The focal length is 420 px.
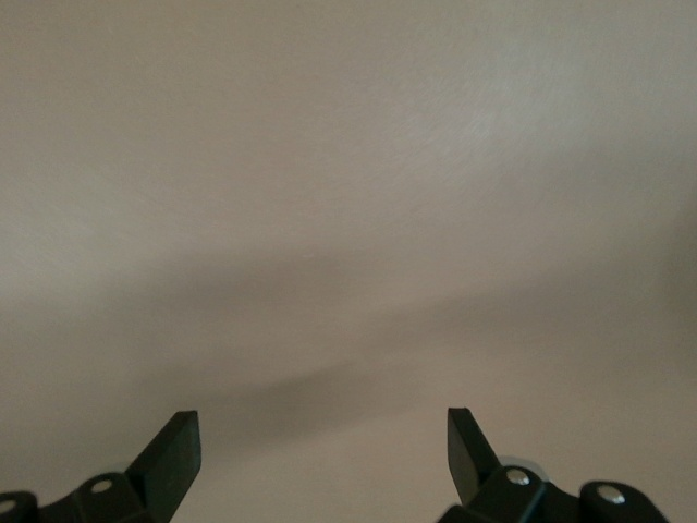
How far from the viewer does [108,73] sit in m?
0.236

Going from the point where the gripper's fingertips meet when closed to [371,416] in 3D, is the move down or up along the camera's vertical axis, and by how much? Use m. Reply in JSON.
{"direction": "down", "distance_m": 0.037}

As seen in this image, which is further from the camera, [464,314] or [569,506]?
[464,314]

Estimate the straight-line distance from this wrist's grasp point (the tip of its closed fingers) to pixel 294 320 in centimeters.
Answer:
9.8

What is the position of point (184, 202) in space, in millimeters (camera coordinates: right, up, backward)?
(-97, 36, -246)

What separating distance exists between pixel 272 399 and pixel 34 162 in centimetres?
19.7

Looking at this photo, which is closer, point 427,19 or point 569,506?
point 569,506

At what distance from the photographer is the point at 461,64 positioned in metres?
0.240

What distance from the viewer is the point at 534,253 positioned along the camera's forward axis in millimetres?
255

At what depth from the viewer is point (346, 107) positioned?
0.241m

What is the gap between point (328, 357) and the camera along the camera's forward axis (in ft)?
0.851

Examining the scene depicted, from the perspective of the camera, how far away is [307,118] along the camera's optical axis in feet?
0.793

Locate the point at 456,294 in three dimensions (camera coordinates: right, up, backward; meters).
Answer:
(0.064, -0.019, -0.256)

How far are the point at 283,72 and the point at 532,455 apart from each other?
0.925 ft

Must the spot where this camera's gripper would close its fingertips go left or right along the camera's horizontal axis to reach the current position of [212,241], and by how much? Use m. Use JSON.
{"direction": "left", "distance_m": 0.071}

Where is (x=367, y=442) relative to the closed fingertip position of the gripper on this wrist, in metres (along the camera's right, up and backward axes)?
(0.021, -0.054, -0.103)

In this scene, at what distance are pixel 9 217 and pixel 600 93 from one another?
1.161 feet

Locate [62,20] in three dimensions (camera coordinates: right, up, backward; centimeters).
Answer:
(-16.0, 13.5, -23.3)

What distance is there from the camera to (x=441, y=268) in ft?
0.834

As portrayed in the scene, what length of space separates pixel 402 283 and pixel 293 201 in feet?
0.267

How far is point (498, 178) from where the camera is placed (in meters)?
0.248

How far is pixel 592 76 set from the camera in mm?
242

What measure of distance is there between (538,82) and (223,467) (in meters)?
0.303

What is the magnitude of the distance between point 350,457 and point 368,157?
0.613ft
